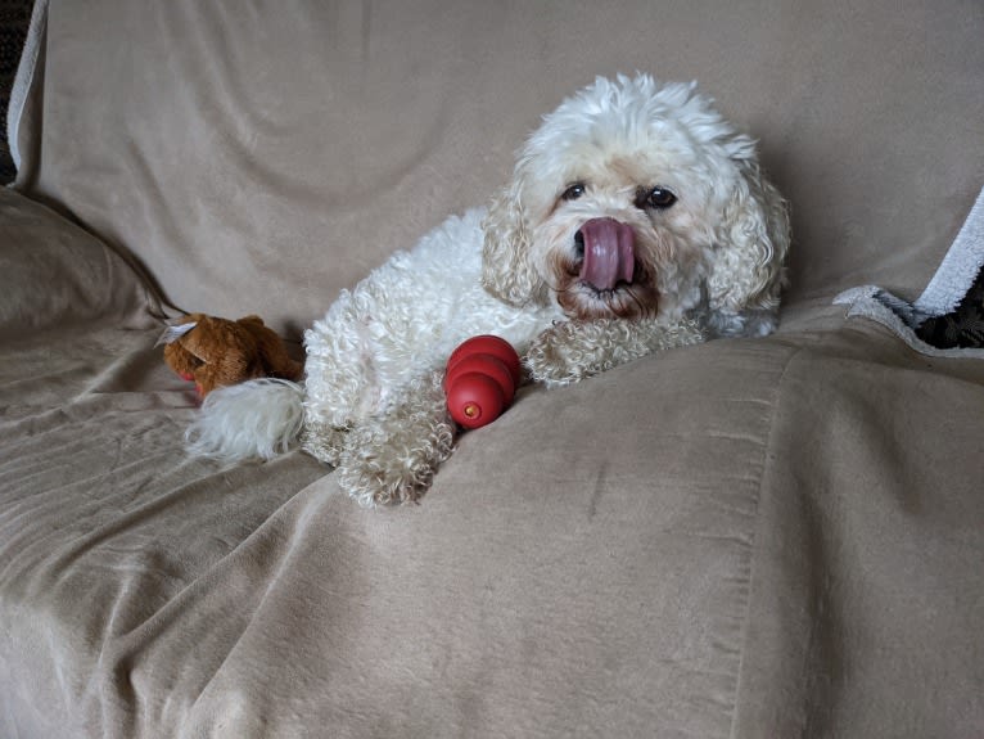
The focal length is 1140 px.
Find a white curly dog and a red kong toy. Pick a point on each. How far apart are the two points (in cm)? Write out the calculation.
White curly dog: pixel (532, 280), depth ≈ 96.8 cm
Red kong toy: pixel (481, 379), depth ≈ 84.8 cm
Gap across the image ≈ 9.4 cm
Depth gap = 96.8 - 84.8 = 12.0 cm
Total distance = sqrt(gap across the image^2 + depth gap^2) = sqrt(9.4^2 + 12.0^2) = 15.2 cm
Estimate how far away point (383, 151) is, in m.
1.214
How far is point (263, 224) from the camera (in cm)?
129.6
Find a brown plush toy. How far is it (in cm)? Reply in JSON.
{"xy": [226, 351], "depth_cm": 114.6}
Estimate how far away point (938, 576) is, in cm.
65.1
